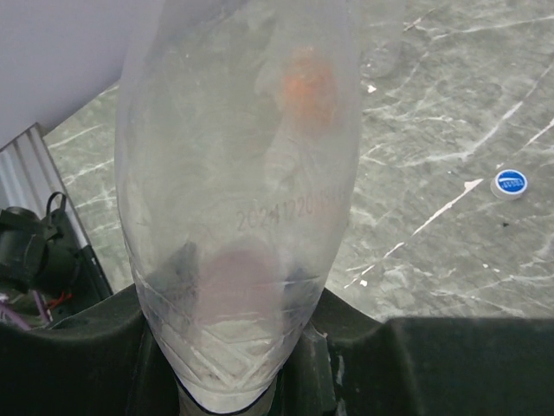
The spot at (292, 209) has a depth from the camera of 7.3 cm.
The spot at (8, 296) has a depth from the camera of 42.1 cm.
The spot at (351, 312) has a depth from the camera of 8.3 cm.
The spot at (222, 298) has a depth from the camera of 7.3 cm.
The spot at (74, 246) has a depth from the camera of 50.7 cm.
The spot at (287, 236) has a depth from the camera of 7.4 cm.
